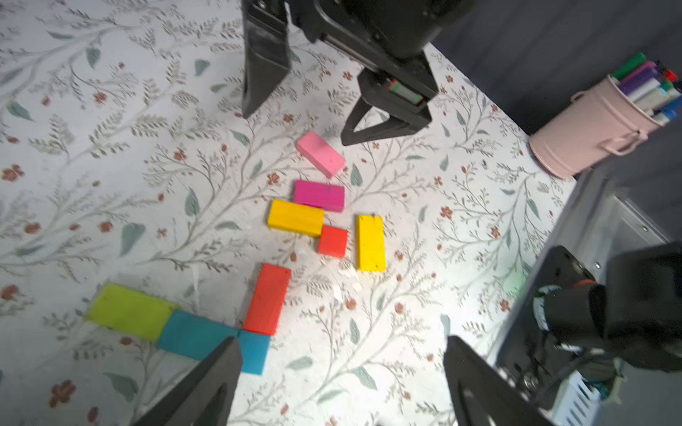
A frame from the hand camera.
The true width of the red block at (275, 276) is 29 mm.
The estimated depth of the pink block at (313, 147) from the camera is 301 mm.
The z-distance from the camera to the red block at (275, 276) is 240 mm.
